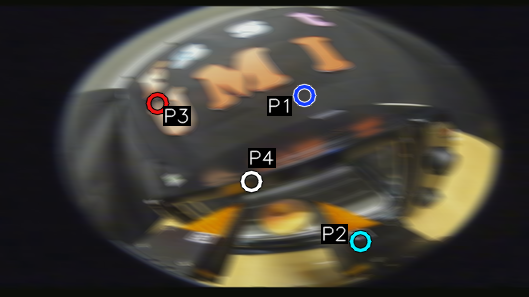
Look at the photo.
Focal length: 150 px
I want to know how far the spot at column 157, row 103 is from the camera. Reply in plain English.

The distance from the camera to the spot at column 157, row 103 is 73.7 cm.

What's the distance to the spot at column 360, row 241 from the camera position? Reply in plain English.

The distance from the camera to the spot at column 360, row 241 is 5.7 cm.

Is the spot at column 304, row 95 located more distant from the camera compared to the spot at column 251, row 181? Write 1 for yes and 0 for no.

1

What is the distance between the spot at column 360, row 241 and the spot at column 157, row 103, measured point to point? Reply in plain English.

The distance from the spot at column 360, row 241 to the spot at column 157, row 103 is 108.1 cm.

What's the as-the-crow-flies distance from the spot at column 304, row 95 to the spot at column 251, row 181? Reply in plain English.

The direct distance between the spot at column 304, row 95 and the spot at column 251, row 181 works out to 62.2 cm.

